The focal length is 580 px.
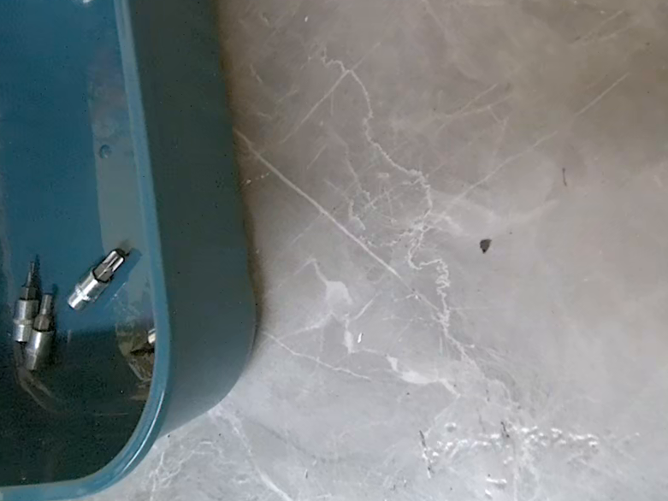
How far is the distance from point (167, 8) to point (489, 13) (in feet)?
0.372

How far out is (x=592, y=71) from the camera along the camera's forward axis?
0.607ft

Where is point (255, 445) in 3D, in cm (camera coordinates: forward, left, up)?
(24.3, 3.2, -7.5)

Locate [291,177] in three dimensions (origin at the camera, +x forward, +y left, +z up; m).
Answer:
(0.234, 0.016, 0.028)

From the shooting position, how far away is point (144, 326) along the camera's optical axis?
263 mm

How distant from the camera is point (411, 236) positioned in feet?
0.697

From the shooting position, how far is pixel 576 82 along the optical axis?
187 mm

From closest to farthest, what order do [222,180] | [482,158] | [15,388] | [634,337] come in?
[634,337], [482,158], [222,180], [15,388]

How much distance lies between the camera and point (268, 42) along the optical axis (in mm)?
238

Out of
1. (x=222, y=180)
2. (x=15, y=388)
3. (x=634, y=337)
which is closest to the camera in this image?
(x=634, y=337)

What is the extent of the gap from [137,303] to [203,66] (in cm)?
10.4

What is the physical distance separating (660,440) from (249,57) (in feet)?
0.659

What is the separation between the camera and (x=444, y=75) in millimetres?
207

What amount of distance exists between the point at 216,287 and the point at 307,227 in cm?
4.5

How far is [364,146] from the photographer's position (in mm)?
220

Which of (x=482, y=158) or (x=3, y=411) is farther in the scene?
(x=3, y=411)

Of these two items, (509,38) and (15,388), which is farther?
(15,388)

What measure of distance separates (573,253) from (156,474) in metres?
0.200

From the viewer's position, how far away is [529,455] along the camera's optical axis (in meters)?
0.195

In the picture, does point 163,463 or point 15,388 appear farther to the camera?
point 15,388

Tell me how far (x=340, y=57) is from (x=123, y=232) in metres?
0.124

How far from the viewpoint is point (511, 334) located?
197 mm

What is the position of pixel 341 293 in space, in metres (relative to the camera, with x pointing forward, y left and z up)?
(0.225, -0.004, -0.015)
